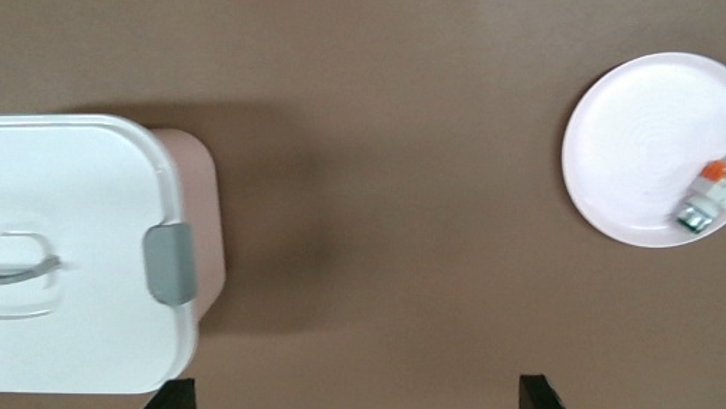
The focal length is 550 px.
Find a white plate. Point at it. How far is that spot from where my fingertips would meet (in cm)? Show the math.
Where the fingertips would meet: at (357, 387), depth ~ 16.4 cm
White plate: at (665, 113), depth ~ 51.7 cm
Ahead = object depth - fingertip depth = 51.7 - 16.4 = 35.3 cm
Right of the fingertips ~ 26.9 cm
Down from the fingertips ~ -13.0 cm
Distance = sqrt(ahead**2 + right**2 + down**2) = sqrt(35.3**2 + 26.9**2 + (-13.0)**2) = 46.2 cm
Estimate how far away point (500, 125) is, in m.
0.539
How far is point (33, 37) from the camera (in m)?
0.568
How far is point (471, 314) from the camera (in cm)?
58.0
